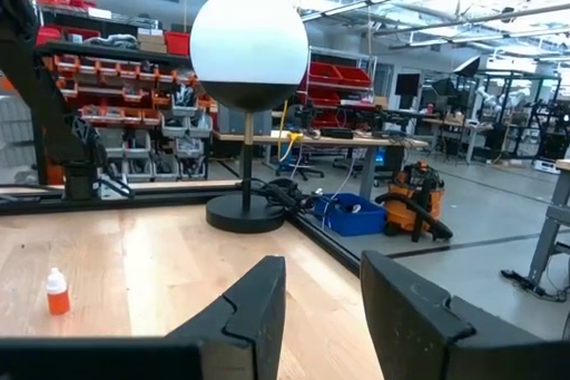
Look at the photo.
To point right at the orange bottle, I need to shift 25.8cm left and 16.9cm down.
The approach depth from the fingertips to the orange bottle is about 22.6cm.
